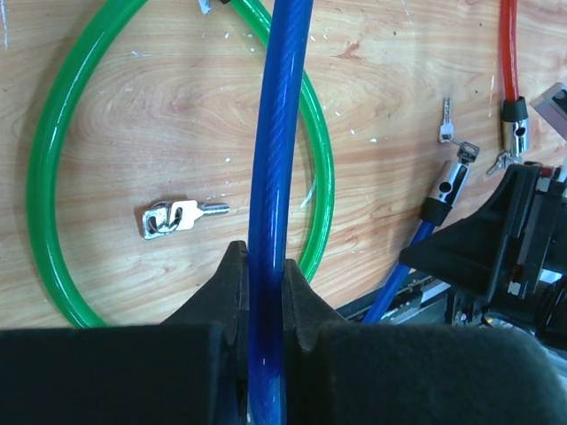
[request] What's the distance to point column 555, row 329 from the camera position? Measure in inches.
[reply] Point column 555, row 329 is at a depth of 15.9in.
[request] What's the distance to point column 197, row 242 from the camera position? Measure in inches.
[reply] Point column 197, row 242 is at a depth of 9.1in.
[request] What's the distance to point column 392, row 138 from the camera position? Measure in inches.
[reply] Point column 392, row 138 is at a depth of 12.7in.
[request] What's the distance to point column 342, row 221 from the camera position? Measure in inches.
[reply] Point column 342, row 221 is at a depth of 12.1in.
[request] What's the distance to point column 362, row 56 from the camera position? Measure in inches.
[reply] Point column 362, row 56 is at a depth of 11.1in.
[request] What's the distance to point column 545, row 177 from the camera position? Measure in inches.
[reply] Point column 545, row 177 is at a depth of 10.2in.
